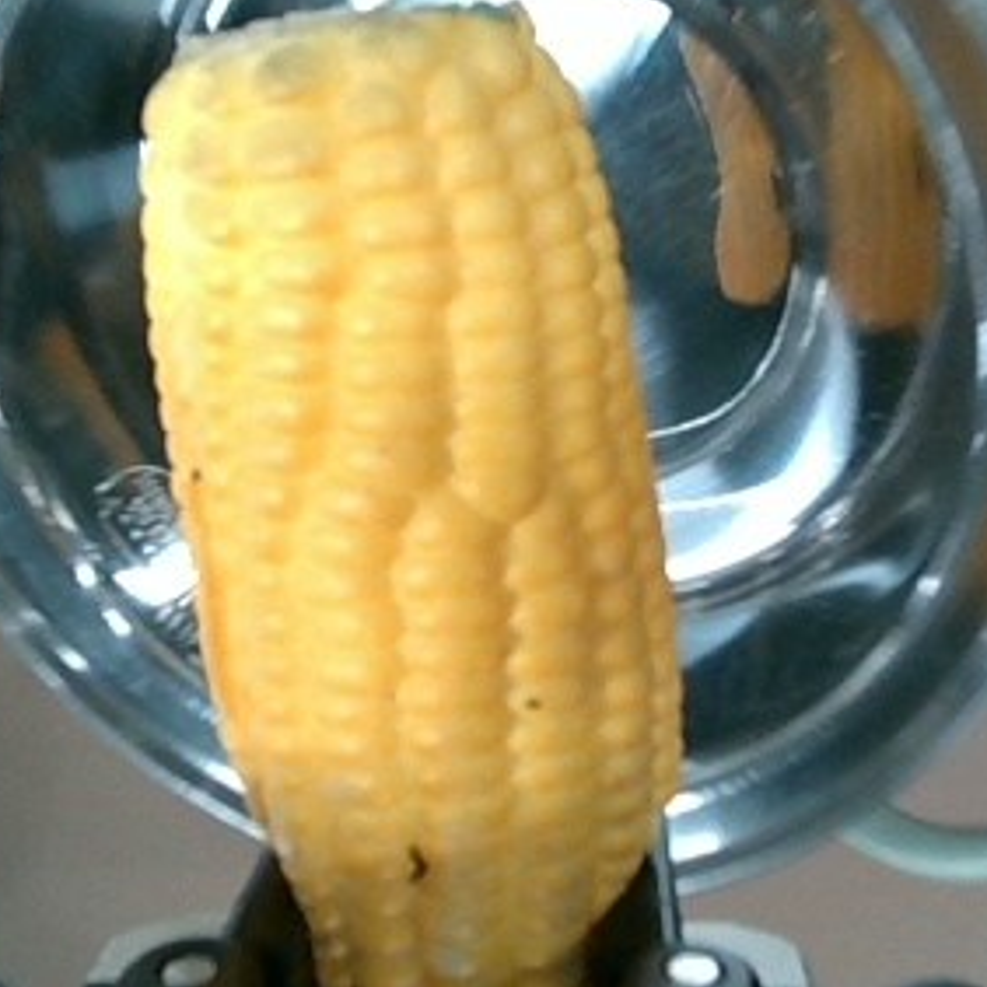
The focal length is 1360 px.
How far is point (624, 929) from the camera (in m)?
0.127
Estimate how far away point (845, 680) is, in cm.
25.2
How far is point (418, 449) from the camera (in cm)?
11.9
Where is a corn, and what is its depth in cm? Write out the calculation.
Pixel: (379, 236)
Edge pixels: (205, 647), (661, 577)
Apparent size = √((661 − 205)² + (647 − 577)²) = 461 px
True size ≈ 4.3 cm
Depth = focal length × true size ÷ apparent size = 1360 × 4.3 ÷ 461 = 12.7 cm
